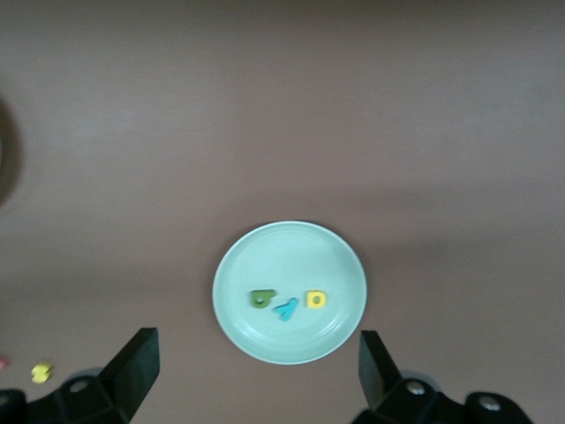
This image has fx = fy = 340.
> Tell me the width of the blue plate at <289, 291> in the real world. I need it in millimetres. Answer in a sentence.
The width of the blue plate at <289, 291> is 199 millimetres.
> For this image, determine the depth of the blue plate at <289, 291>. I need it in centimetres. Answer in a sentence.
Along the camera's viewing axis, the blue plate at <289, 291> is 46.5 centimetres out.
